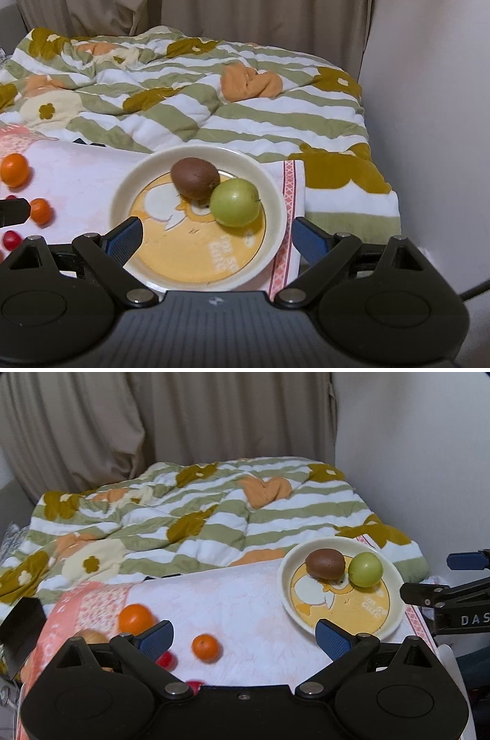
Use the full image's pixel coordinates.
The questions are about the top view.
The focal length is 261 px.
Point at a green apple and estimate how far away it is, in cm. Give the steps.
Location: (235, 202)
Opposite edges: (228, 179), (241, 228)
Size in pixels = sqrt((241 - 228)^2 + (228 - 179)^2) = 51 px
Physical size: about 5.4 cm
Distance = focal length * physical size / size in pixels = 261 * 5.4 / 51 = 27.6 cm
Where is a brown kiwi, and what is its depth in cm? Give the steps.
Location: (195, 176)
Opposite edges: (182, 197), (204, 160)
Size in pixels = sqrt((204 - 182)^2 + (197 - 160)^2) = 43 px
Physical size: about 5.1 cm
Distance = focal length * physical size / size in pixels = 261 * 5.1 / 43 = 31.0 cm
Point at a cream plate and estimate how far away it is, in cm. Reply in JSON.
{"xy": [135, 181], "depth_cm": 31.5}
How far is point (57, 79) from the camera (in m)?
0.893
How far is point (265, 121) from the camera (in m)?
0.744
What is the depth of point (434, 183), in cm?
49.8
